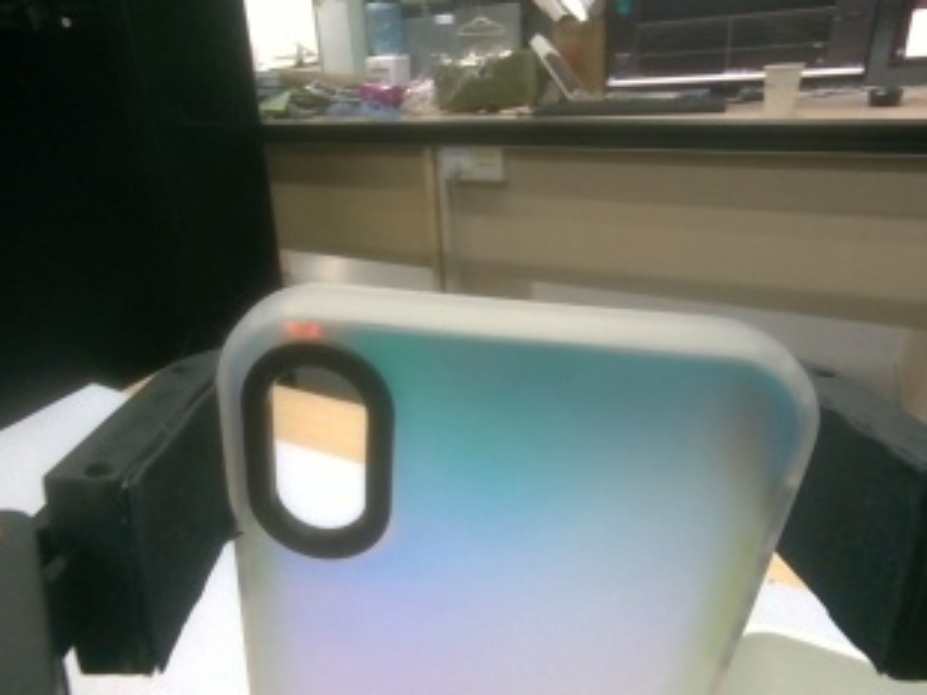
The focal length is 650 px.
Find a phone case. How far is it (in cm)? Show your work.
Position in the image: (595, 435)
Opposite edges: (230, 490), (794, 490)
Apparent size = 794 − 230 = 564 px
Physical size ≈ 6.9 cm
Distance from the camera = focal length × physical size / apparent size = 650 × 6.9 / 564 = 8.0 cm
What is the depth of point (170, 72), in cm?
138.4
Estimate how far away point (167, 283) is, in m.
1.522
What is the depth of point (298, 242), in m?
2.058
